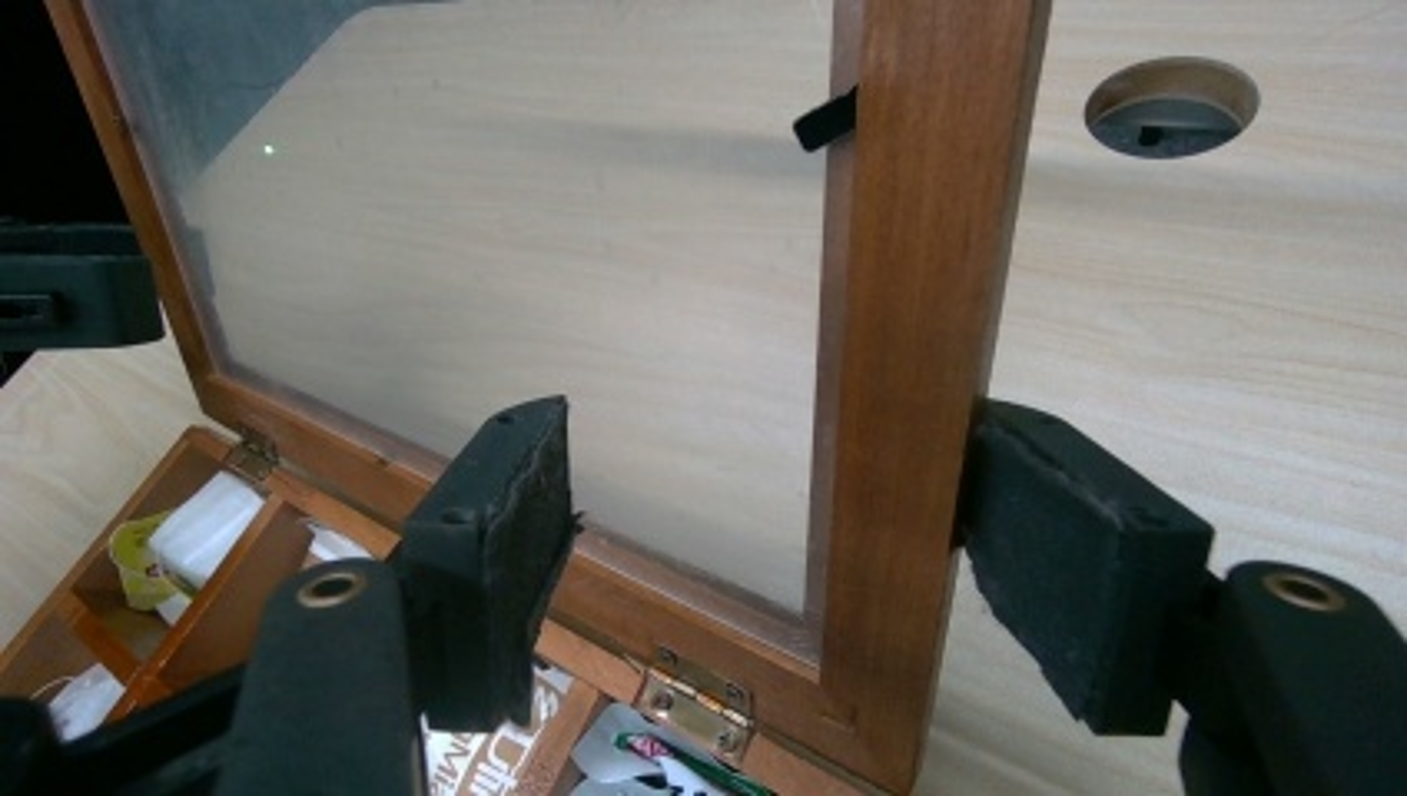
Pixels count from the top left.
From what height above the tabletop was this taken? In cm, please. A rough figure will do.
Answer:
20cm
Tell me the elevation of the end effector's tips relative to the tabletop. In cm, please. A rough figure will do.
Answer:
10cm
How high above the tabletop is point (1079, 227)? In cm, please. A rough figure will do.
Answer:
0cm
